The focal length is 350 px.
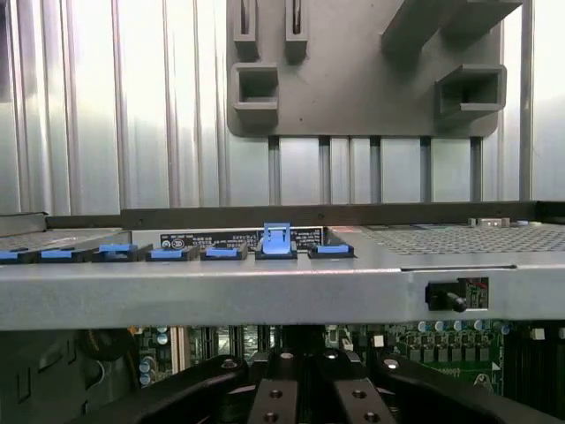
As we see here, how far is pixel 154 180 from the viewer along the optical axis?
270 millimetres

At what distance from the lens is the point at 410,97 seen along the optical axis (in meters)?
0.263

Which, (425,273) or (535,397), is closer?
(425,273)

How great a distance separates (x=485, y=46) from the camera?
10.32 inches

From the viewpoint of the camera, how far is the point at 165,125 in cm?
26.9

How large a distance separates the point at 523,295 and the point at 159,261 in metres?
0.120

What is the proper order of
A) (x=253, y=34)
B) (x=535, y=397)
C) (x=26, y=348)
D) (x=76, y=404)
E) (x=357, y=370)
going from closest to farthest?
(x=357, y=370)
(x=26, y=348)
(x=76, y=404)
(x=253, y=34)
(x=535, y=397)

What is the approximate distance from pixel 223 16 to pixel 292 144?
0.111 meters

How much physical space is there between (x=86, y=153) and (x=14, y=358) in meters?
0.165

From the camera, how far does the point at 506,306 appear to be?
0.347 feet

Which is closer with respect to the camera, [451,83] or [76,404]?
[76,404]

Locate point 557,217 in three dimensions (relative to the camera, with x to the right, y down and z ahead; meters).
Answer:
(0.192, 0.001, 0.239)

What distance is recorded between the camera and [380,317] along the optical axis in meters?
0.105

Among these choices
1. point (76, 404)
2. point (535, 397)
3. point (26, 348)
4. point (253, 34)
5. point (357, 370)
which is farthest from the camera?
point (535, 397)

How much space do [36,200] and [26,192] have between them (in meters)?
0.010

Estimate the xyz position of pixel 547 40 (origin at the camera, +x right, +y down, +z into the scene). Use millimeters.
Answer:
(207, -137, 268)

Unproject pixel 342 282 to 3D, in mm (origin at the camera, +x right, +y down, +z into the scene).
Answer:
(18, 20, 105)

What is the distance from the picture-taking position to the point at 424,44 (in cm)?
25.2

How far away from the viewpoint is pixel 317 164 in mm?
272

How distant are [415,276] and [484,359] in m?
0.203

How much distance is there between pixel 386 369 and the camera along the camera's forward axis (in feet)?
0.317

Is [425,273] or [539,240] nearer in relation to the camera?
[425,273]

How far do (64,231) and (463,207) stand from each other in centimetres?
29.3
